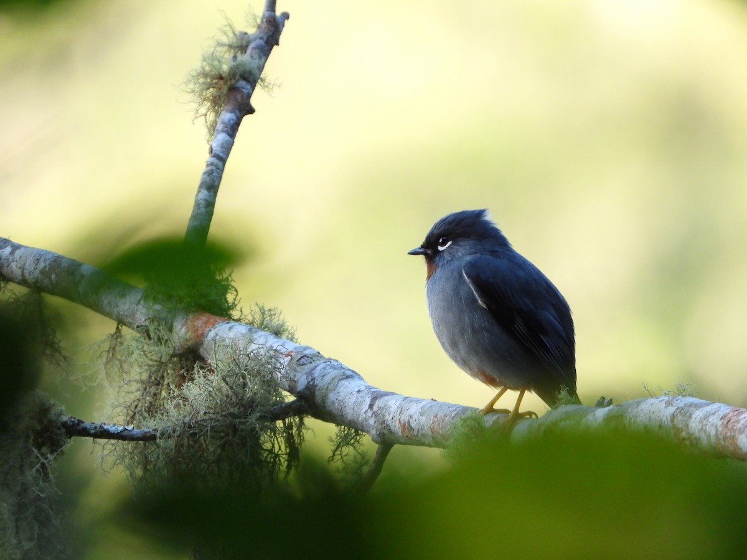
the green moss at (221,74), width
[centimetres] From the image, the width of the green moss at (221,74) is estimated at 4.1 centimetres.
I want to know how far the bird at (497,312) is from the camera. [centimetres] The estimated depth of the bird at (497,312) from the camera is 57.0 centimetres.
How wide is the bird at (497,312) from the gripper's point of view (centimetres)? From the image, the width of the bird at (497,312) is estimated at 6.9 centimetres.
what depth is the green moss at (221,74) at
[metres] Measured from the camera, the green moss at (221,74) is 0.584 metres away.
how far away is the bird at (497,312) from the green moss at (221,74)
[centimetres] Between the green moss at (221,74) and the bird at (497,312), the distance is 20.4 centimetres.
